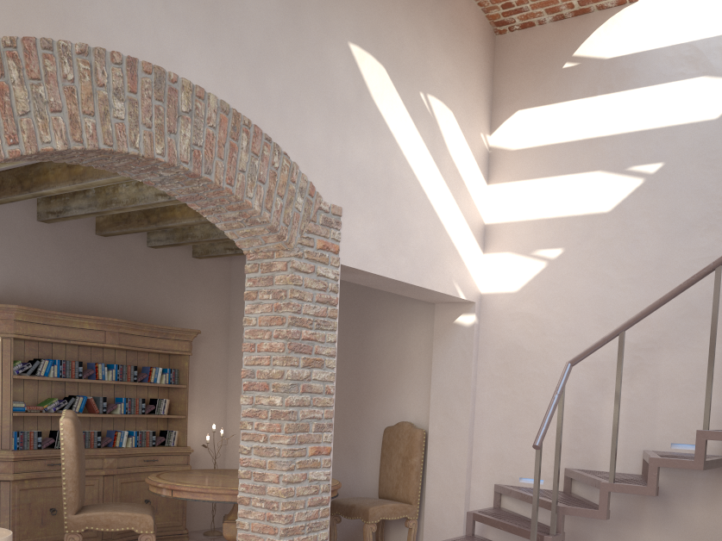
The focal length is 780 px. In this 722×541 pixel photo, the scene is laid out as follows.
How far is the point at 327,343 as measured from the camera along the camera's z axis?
4.89 metres

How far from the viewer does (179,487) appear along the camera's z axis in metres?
5.37

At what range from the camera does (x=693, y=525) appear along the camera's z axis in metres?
5.21

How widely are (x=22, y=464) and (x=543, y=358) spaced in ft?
13.5

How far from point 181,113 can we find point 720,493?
164 inches

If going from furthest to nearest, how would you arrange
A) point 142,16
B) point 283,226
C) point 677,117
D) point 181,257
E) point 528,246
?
point 181,257
point 528,246
point 677,117
point 283,226
point 142,16

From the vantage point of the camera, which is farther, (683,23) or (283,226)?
(683,23)

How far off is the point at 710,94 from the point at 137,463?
536cm

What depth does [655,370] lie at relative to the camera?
5589 millimetres

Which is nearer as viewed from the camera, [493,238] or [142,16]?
[142,16]

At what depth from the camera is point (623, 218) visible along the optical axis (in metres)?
5.96

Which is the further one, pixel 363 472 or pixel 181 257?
pixel 181 257

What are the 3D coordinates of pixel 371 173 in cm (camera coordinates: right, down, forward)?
(7, -60, 538)

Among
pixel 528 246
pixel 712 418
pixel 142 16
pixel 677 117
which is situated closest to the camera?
pixel 142 16

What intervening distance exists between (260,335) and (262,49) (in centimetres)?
154

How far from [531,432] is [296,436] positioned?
2.30 meters

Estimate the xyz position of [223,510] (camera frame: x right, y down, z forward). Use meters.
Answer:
(-1.45, 2.47, 7.92)

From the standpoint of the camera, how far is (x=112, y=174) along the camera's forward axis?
5228mm

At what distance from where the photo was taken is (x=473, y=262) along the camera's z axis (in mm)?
6453

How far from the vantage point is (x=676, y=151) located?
582 cm

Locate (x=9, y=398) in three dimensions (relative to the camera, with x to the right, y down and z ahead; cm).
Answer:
(-264, 96, 595)

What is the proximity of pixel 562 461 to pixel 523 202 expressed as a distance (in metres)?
2.08

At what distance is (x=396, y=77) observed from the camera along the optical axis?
568cm
